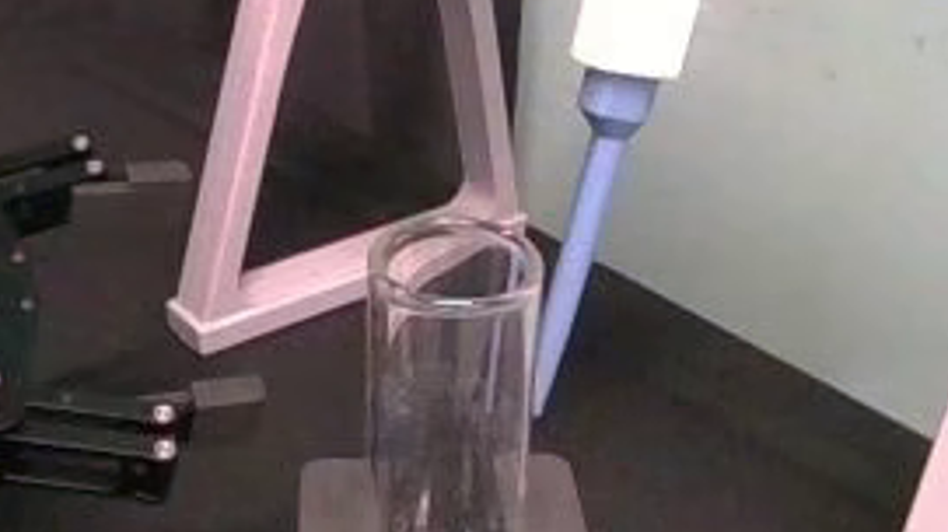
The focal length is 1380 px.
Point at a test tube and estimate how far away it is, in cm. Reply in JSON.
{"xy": [453, 281], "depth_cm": 14.3}
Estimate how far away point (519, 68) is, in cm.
98.3
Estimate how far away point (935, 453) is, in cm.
29.5
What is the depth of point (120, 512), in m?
0.43
